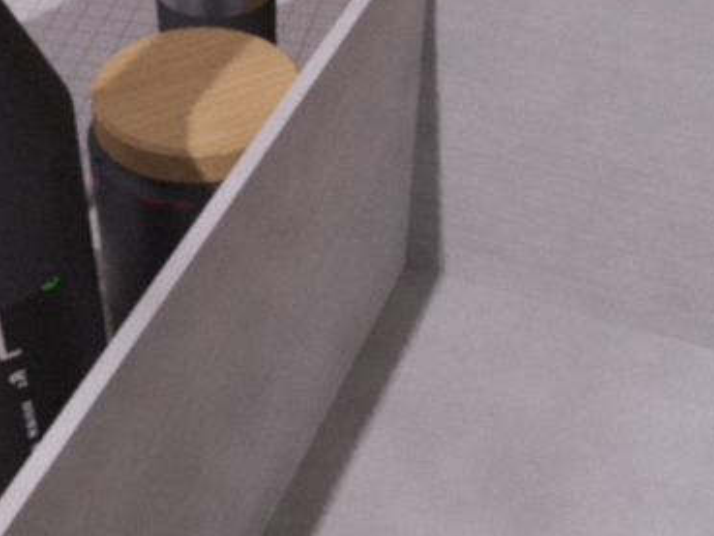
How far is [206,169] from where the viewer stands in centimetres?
44.7

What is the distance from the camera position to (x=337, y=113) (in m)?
0.430

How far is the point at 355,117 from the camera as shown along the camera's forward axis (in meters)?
0.450

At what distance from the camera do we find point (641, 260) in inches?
21.25

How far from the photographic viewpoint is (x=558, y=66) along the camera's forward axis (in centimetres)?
49.6

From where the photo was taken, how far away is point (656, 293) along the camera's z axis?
548 millimetres

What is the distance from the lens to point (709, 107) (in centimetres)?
48.6

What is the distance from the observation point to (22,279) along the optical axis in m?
0.353

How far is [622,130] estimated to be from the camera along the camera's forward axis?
50.4cm
